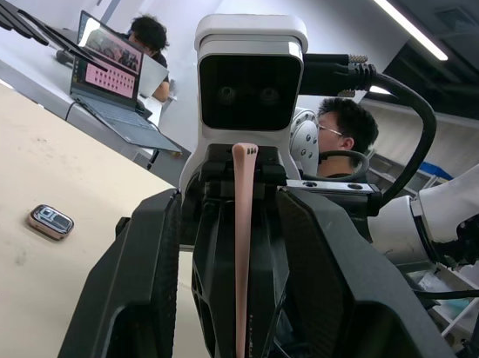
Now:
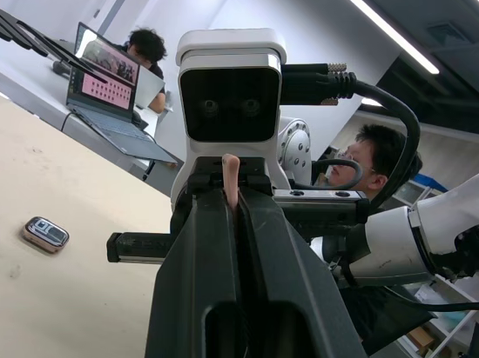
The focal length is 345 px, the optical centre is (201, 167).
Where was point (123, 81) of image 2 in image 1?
[126, 69]
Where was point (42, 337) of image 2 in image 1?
[48, 321]
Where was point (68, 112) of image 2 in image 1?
[72, 101]
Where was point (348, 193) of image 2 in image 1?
moved
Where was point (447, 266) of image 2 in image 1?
[448, 254]
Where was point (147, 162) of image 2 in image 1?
[151, 151]
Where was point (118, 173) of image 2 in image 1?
[122, 162]
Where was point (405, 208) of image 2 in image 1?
[407, 197]
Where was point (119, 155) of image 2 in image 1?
[123, 144]
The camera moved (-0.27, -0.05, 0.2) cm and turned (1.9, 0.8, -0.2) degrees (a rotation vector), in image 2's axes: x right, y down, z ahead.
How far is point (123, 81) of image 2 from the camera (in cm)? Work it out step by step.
Same point in image 1: (126, 69)
Lens distortion: small
Corrected for the turn = (126, 69) rotated by (-1.9, -0.8, 0.2) degrees = (122, 81)
Parallax in x = 122 - 123 = -1 px, too small to triangulate
Estimated depth ≈ 111.1 cm
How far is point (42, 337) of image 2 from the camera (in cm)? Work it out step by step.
Same point in image 1: (48, 321)
Lens distortion: small
Corrected for the turn = (48, 321) rotated by (-1.9, -0.8, 0.2) degrees = (39, 335)
Parallax in x = 39 - 42 = -3 px, too small to triangulate
Estimated depth ≈ 23.3 cm
